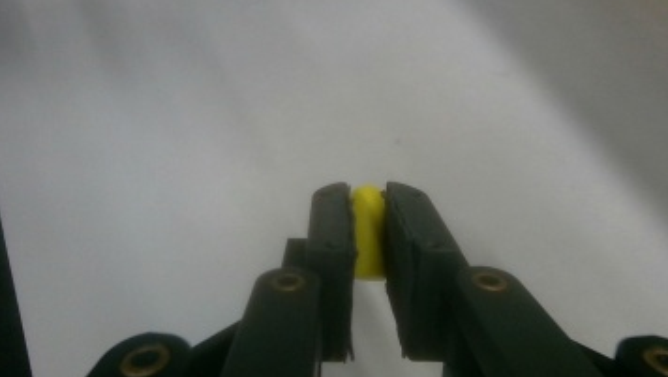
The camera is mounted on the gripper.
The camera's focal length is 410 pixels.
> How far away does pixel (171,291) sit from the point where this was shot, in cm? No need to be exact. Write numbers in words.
thirteen centimetres
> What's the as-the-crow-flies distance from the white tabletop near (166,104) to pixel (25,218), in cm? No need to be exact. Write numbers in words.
seven centimetres
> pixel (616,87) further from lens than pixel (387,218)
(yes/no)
yes
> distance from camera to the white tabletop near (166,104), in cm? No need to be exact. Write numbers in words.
sixteen centimetres
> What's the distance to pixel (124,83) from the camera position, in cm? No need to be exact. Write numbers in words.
seventeen centimetres
